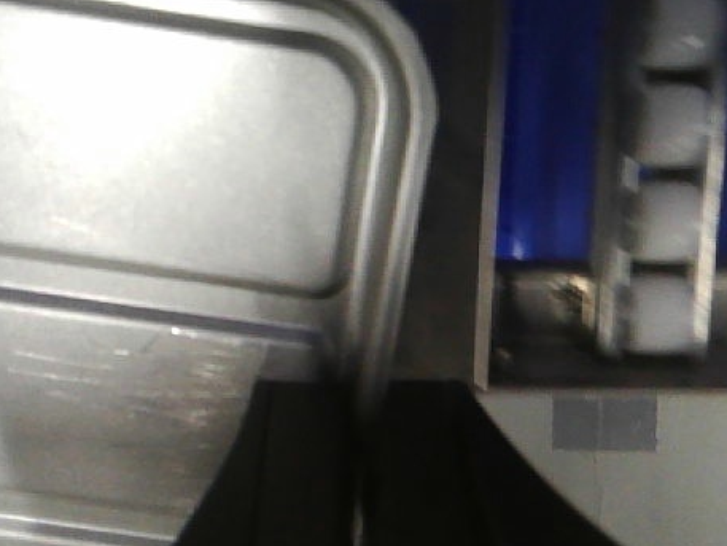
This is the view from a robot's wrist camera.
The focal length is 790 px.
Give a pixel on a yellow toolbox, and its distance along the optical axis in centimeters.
not in the image

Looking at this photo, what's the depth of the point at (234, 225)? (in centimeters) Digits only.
11.6

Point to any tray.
(129, 155)

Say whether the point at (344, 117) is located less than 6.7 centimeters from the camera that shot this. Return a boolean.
false

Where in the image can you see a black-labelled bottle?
not found

